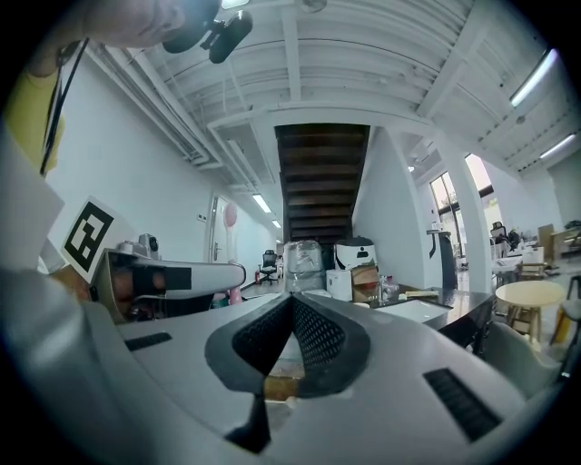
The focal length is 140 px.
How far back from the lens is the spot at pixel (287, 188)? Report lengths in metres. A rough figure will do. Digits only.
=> 2.2
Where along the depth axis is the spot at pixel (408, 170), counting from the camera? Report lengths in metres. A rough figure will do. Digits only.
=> 1.2
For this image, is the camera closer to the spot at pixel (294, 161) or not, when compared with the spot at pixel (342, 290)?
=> No
